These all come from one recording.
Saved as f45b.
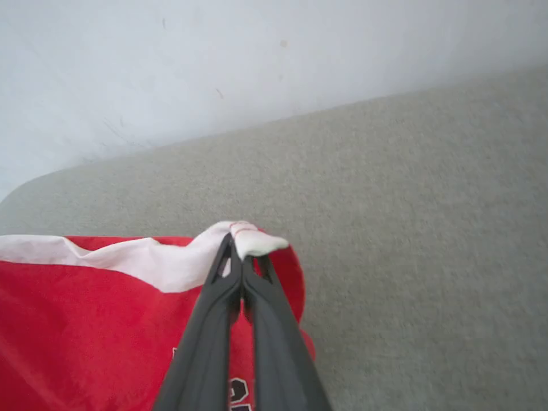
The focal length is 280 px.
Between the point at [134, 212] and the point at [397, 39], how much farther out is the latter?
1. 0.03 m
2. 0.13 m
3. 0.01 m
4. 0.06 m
4. 0.06 m
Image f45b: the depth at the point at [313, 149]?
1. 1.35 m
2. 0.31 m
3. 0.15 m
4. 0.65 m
2. 0.31 m
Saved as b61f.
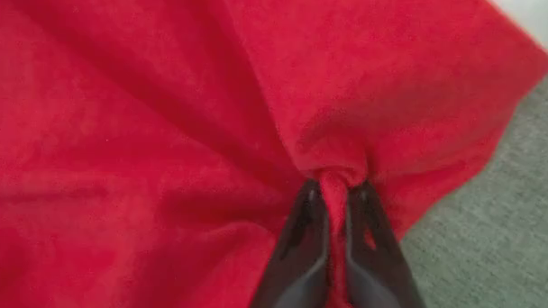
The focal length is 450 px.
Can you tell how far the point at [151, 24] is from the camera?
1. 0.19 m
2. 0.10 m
2. 0.10 m
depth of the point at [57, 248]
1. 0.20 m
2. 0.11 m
2. 0.11 m
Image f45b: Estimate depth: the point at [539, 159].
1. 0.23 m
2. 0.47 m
1. 0.23 m
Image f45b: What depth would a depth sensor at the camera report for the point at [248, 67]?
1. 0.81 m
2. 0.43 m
2. 0.43 m
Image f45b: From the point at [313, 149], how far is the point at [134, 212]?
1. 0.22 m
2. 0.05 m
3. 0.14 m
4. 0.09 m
1. 0.22 m
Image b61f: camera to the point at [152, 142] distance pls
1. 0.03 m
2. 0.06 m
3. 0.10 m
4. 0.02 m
3. 0.10 m
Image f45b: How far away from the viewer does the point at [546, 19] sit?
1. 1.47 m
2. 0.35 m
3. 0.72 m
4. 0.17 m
2. 0.35 m
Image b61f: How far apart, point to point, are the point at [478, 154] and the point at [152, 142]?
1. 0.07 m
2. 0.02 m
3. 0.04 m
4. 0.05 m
1. 0.07 m
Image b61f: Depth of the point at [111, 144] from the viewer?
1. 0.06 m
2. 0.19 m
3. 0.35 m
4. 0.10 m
4. 0.10 m
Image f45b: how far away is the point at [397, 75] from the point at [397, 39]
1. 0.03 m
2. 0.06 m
2. 0.06 m
